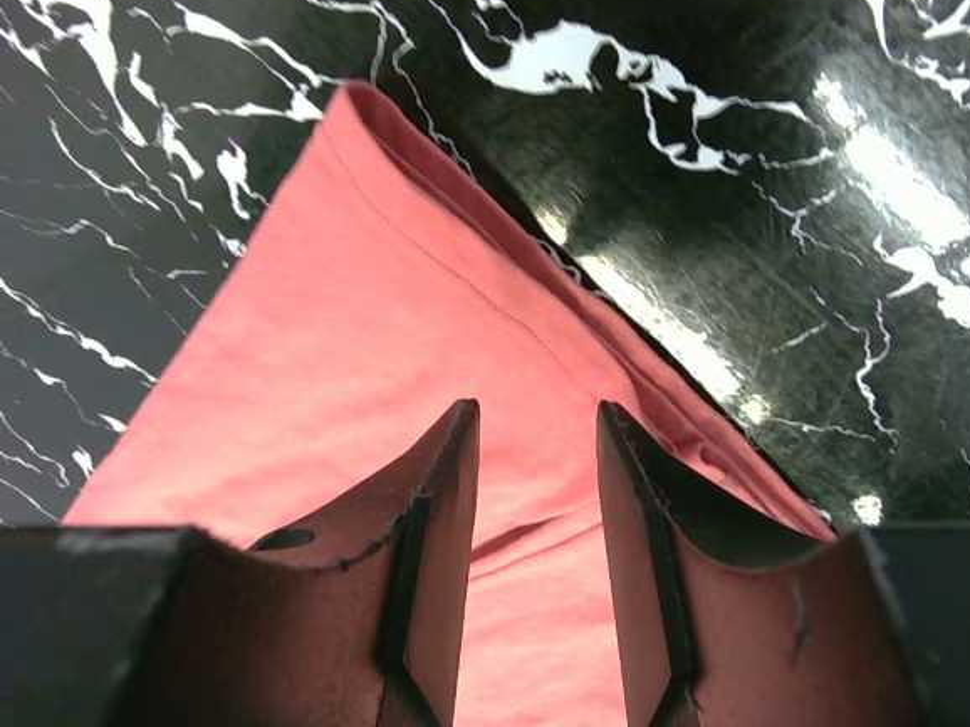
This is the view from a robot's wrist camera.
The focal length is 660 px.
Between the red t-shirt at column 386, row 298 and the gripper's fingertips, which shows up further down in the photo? The gripper's fingertips are further down in the photo.
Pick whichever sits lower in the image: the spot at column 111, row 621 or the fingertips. In the image, the spot at column 111, row 621 appears lower than the fingertips.
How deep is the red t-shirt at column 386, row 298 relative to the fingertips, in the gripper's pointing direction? About 2.2 inches.
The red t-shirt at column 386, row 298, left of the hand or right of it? My answer: left.
